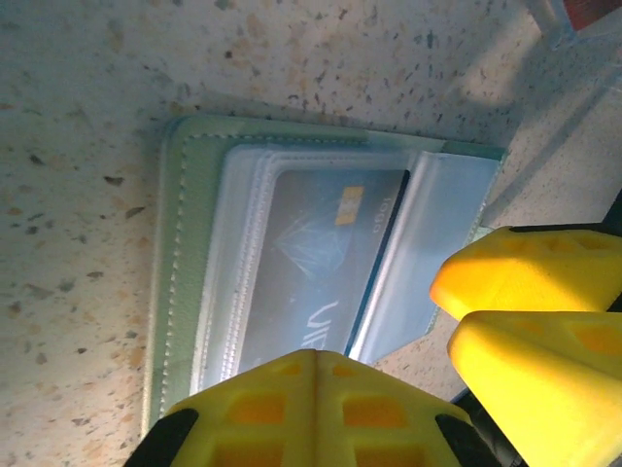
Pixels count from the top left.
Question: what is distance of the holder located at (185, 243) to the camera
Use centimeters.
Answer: 7.9 cm, roughly.

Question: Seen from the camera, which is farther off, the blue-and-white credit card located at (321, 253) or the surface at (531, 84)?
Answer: I think the surface at (531, 84).

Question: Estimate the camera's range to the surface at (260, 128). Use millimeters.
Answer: It's 80 mm away.

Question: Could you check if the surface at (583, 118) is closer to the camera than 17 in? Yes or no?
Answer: yes

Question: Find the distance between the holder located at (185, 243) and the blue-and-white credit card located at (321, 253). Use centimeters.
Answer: The distance is about 3.9 cm.

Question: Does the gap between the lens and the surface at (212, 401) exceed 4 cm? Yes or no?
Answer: yes

